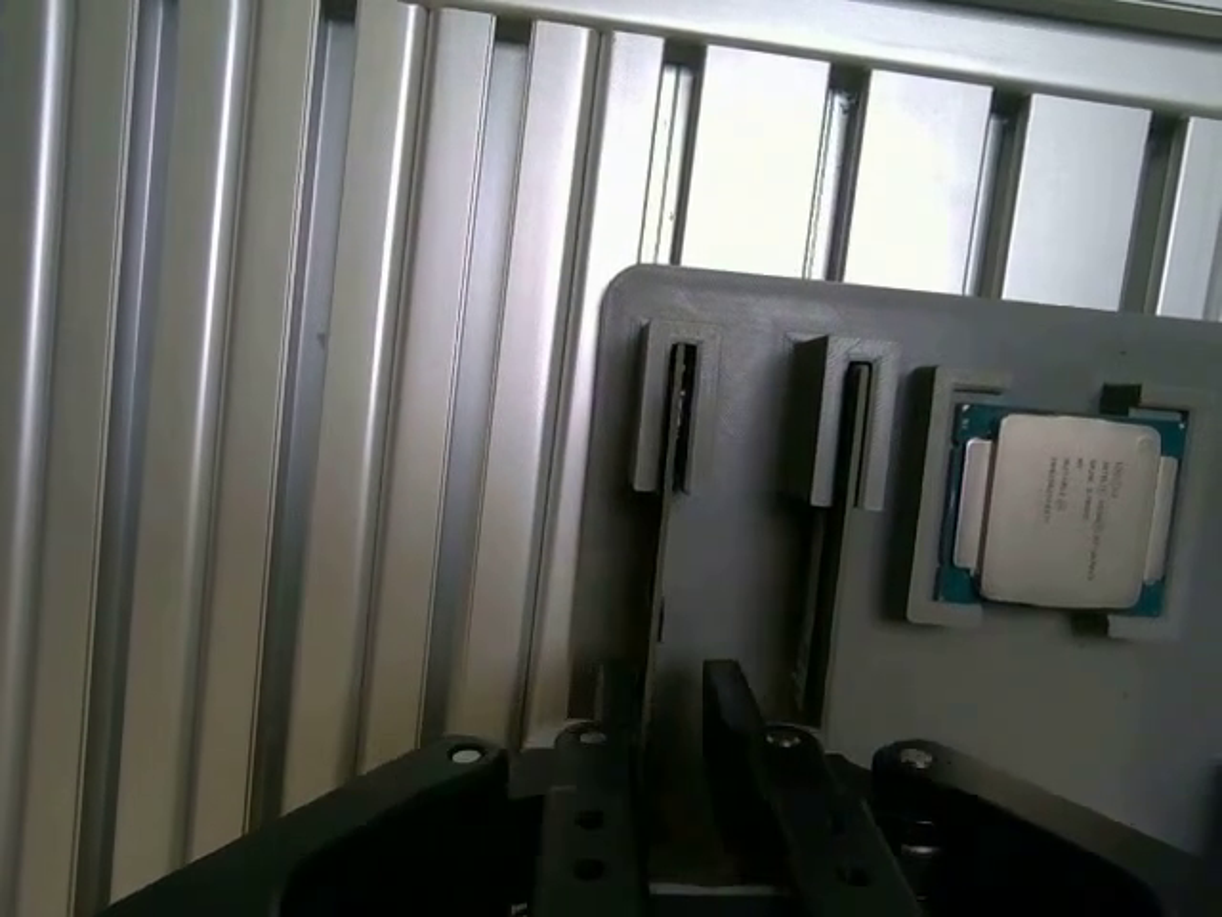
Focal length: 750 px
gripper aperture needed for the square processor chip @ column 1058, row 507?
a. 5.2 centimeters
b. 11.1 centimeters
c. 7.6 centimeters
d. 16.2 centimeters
a
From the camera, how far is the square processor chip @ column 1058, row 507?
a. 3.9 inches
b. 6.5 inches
b
